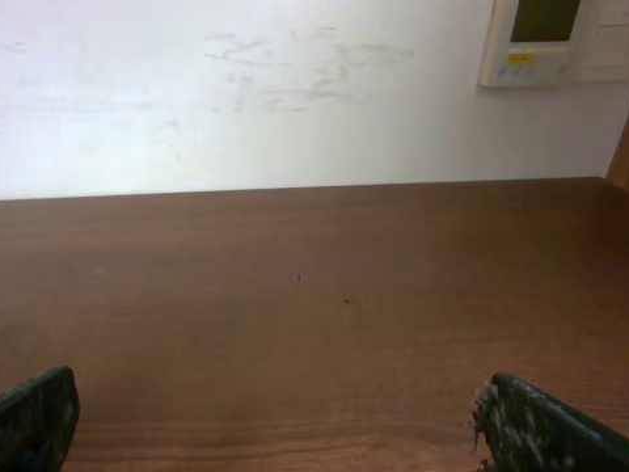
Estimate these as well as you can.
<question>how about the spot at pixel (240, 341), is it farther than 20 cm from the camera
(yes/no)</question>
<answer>Yes</answer>
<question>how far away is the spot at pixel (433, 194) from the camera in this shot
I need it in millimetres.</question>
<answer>About 630 mm</answer>
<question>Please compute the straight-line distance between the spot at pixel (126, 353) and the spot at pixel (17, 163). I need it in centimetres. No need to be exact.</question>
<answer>About 39 cm</answer>
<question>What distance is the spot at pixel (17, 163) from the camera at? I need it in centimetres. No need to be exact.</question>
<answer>About 56 cm</answer>
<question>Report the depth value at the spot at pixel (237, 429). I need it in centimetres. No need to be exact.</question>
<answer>About 28 cm</answer>
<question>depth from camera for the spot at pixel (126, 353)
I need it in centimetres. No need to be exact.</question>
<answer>About 33 cm</answer>
